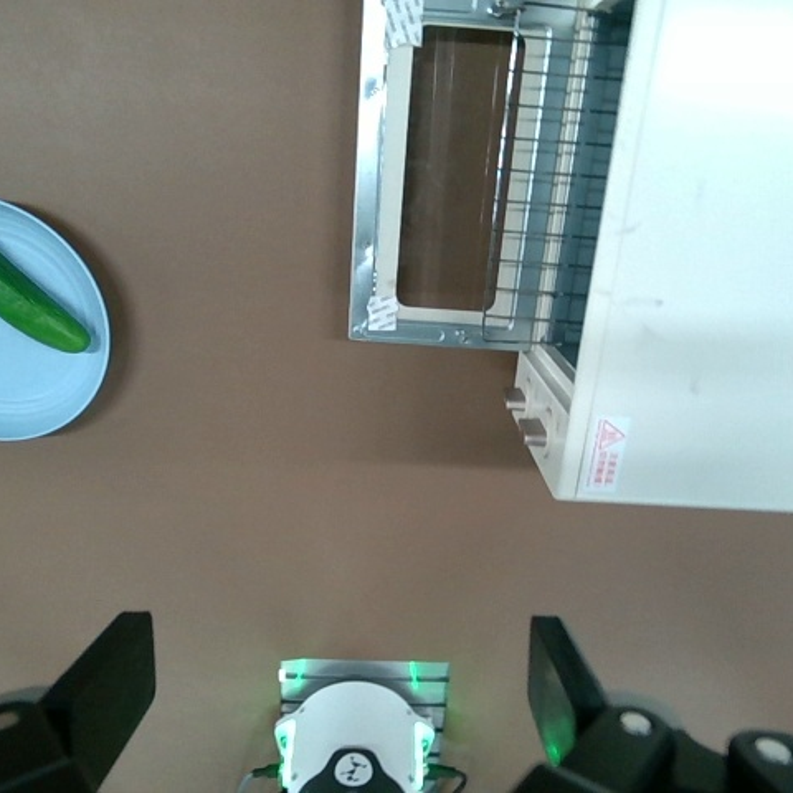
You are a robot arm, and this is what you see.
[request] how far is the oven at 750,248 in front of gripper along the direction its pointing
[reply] roughly 24.2 cm
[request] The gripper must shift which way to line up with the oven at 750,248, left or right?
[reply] right
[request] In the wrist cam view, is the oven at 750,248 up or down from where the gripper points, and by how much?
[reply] 11.3 cm up
